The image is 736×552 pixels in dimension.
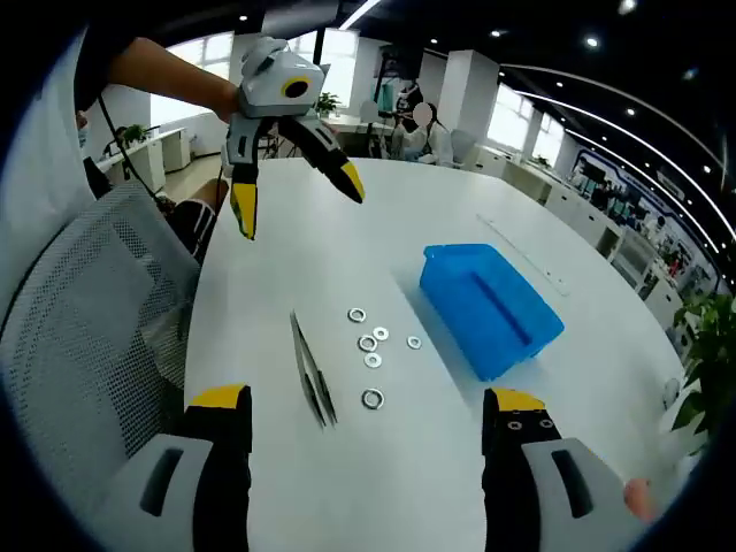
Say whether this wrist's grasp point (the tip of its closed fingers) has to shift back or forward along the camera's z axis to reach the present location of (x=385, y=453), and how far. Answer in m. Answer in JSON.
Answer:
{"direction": "forward", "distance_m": 0.025}

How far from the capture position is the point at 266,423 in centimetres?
15.4

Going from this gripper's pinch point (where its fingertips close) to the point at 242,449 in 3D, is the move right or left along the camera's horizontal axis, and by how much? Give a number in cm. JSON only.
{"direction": "left", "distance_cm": 5.4}

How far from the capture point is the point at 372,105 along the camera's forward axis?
5.284 feet

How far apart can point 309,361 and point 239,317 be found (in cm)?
9.5

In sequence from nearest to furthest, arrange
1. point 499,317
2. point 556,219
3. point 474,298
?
point 499,317
point 474,298
point 556,219

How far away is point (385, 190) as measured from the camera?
602mm

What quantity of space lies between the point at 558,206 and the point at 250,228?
2.783m

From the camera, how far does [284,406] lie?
0.169m

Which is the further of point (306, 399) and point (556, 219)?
point (556, 219)

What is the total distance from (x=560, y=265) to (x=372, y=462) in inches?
21.74

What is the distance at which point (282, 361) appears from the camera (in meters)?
0.202

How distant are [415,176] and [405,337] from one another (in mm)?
688

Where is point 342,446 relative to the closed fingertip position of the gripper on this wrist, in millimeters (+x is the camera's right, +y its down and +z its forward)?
(-25, 62, 26)

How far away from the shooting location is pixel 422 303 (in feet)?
0.941

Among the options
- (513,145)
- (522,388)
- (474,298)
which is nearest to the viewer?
(522,388)

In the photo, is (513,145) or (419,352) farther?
(513,145)

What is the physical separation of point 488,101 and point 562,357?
16.189 ft

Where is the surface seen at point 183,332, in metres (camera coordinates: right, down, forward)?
(-0.229, 0.063, 0.229)

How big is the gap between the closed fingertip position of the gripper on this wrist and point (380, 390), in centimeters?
7.5

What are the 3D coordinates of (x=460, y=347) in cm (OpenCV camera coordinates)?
(9.6, 7.0, 23.9)

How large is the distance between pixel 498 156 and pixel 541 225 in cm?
262.6

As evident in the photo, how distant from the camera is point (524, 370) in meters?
0.218

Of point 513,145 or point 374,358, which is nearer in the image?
point 374,358

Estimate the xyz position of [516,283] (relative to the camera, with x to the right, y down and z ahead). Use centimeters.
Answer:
(19.3, 0.3, 27.9)

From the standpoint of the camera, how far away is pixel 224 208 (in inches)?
17.15

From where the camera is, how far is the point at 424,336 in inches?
9.75
